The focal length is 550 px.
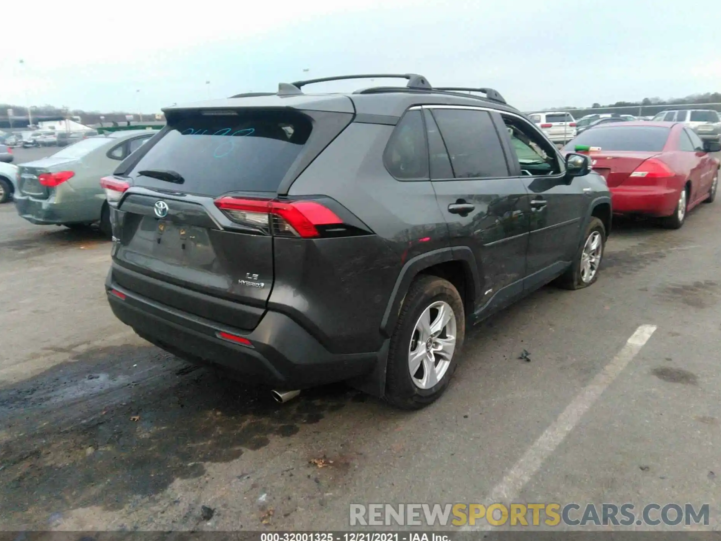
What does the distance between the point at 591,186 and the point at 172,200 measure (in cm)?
411

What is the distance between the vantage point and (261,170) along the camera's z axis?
274 centimetres

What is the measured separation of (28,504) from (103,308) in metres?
2.94

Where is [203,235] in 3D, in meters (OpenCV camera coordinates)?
(-0.80, -0.18, 2.78)

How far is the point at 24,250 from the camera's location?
7770 millimetres

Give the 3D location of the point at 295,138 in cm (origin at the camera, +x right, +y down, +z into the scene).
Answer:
(-33, -67, 278)

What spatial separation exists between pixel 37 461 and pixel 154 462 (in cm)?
63

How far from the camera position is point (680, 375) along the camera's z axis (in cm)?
380

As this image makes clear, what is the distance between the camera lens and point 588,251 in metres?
5.67

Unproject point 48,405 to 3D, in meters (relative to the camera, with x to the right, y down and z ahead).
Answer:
(-1.99, 0.86, 3.51)

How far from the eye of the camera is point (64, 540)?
7.82ft

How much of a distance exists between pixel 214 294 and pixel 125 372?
163 cm

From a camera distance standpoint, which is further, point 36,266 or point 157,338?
point 36,266

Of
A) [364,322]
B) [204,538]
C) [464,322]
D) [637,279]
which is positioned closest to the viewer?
[204,538]

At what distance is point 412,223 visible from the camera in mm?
3012

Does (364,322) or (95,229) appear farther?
(95,229)

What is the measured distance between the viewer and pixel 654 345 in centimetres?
430

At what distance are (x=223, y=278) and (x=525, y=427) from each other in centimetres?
192

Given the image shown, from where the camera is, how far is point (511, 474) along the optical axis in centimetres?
281

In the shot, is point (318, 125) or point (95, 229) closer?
point (318, 125)

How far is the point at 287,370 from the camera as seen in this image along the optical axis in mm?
2678

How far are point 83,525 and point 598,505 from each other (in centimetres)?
236

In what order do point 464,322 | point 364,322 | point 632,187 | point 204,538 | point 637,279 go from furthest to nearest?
1. point 632,187
2. point 637,279
3. point 464,322
4. point 364,322
5. point 204,538
